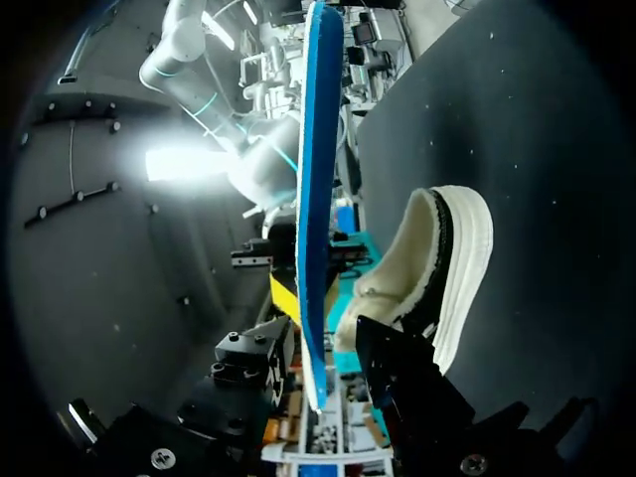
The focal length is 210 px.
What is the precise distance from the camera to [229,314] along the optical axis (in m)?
3.343

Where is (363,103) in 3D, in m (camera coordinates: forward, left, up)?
(1.114, -0.250, 0.899)

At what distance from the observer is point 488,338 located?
0.393 ft

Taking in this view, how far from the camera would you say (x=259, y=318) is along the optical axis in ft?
13.461

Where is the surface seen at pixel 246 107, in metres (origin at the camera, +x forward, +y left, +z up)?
(3.627, 1.668, 2.949)

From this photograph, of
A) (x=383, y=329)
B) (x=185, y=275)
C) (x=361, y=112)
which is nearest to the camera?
(x=383, y=329)

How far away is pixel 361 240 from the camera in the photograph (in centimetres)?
69.2

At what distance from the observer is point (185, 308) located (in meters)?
2.364

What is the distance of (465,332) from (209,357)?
348.7 cm

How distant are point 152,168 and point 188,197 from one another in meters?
1.430

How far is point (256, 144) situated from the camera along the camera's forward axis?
312 mm

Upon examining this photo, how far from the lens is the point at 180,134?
2116 millimetres

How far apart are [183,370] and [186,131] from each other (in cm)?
332.9

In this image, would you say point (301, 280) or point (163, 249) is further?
point (163, 249)

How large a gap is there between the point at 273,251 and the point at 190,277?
10.016 ft

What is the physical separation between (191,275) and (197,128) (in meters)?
2.250

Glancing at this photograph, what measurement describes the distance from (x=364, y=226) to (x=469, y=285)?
4.430 feet

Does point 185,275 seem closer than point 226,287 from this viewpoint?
Yes

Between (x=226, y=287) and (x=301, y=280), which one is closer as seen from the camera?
(x=301, y=280)

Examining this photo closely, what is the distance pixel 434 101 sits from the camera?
153 millimetres

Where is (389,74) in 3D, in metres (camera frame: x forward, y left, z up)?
(1.524, -0.653, 1.713)

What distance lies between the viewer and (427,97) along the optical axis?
0.164 meters

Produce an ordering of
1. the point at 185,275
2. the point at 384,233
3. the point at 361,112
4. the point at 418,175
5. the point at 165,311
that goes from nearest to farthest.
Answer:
the point at 418,175
the point at 384,233
the point at 361,112
the point at 165,311
the point at 185,275
